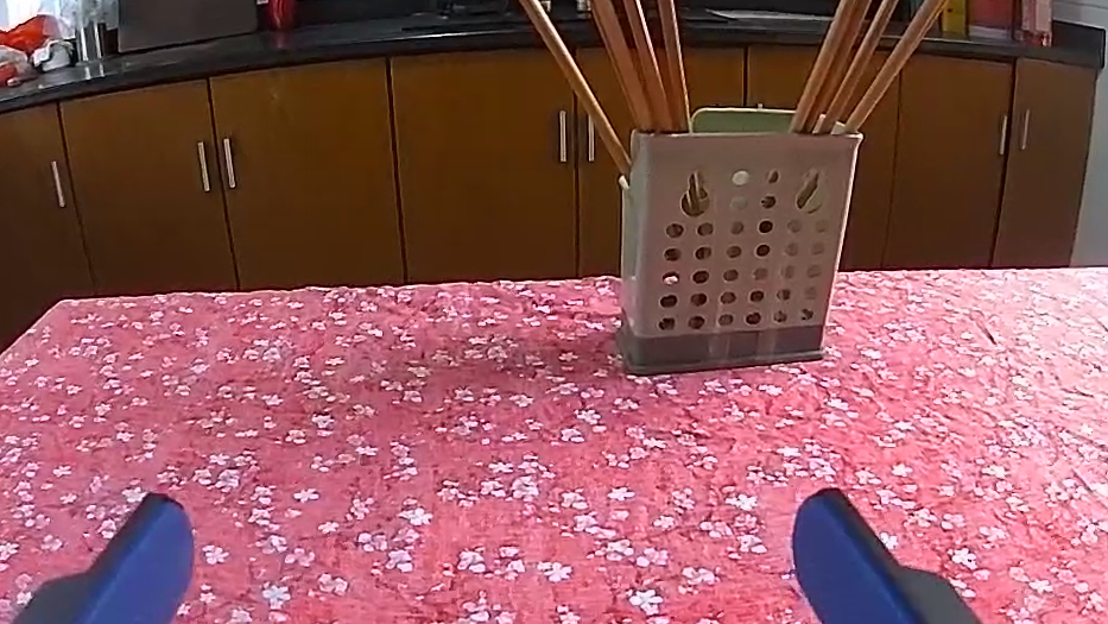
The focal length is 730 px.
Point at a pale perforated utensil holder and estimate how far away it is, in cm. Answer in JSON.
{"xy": [733, 207], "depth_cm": 38.1}
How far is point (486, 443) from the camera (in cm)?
36.5
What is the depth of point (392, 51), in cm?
139.5
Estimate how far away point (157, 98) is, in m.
1.385
